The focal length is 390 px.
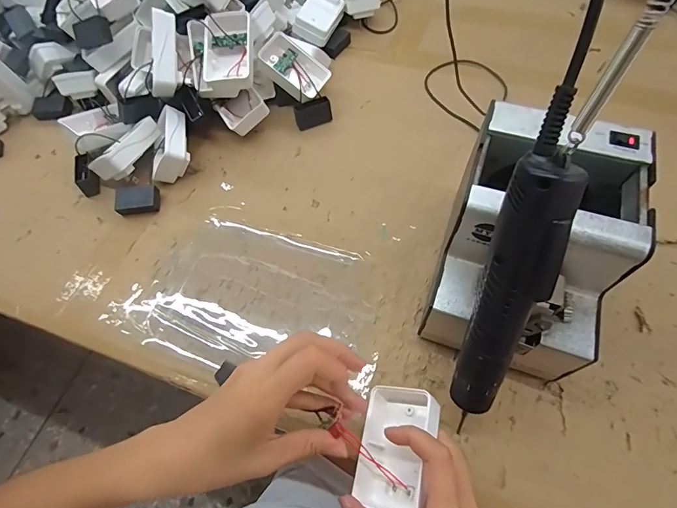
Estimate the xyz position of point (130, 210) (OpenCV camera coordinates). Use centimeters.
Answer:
(-25.0, -5.2, 46.3)

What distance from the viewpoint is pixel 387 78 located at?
1.895 feet

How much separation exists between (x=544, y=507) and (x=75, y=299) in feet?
1.605

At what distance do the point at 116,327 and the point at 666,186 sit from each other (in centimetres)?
62.5

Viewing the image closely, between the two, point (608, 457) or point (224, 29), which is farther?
point (224, 29)

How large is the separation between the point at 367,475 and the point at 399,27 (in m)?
0.637

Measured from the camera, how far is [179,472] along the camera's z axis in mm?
246

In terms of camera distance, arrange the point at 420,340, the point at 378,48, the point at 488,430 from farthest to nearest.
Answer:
1. the point at 378,48
2. the point at 420,340
3. the point at 488,430

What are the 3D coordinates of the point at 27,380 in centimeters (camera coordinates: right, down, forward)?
(-91.5, 37.0, 113.1)

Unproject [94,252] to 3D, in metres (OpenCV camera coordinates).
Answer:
(-0.284, -0.002, 0.448)

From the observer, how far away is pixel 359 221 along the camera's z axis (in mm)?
457

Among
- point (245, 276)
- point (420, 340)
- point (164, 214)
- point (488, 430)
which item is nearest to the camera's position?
point (488, 430)

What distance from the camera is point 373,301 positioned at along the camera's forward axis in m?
0.407

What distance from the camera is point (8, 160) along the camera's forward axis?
0.534 m

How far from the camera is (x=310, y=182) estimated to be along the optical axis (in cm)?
48.9

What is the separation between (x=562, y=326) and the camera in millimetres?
307

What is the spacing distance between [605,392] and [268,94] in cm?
52.6

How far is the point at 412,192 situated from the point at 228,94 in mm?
264

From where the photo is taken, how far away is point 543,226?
0.228 metres

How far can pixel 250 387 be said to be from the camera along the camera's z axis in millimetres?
250

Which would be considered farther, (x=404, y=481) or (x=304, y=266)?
(x=304, y=266)

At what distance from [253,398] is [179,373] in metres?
0.172

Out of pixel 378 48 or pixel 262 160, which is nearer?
pixel 262 160
